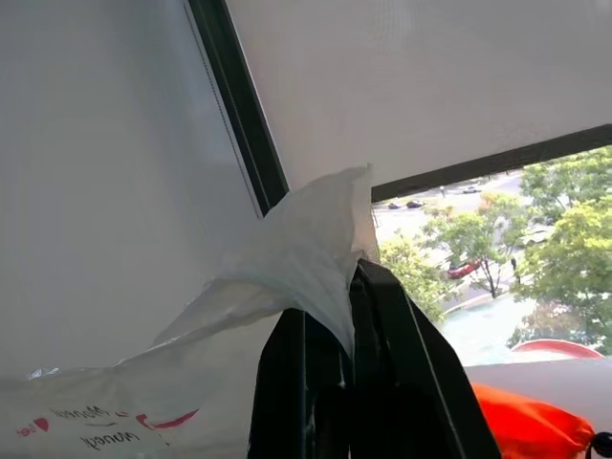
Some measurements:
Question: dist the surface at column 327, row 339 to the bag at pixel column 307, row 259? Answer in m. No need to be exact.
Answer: About 0.02m.

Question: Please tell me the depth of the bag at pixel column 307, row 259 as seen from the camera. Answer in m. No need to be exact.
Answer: About 0.08m.

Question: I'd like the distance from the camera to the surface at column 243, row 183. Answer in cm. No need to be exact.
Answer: About 76cm.

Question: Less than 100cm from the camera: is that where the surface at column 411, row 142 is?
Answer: Yes.

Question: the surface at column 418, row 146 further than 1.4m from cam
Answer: No.

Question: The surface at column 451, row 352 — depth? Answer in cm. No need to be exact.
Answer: About 7cm.

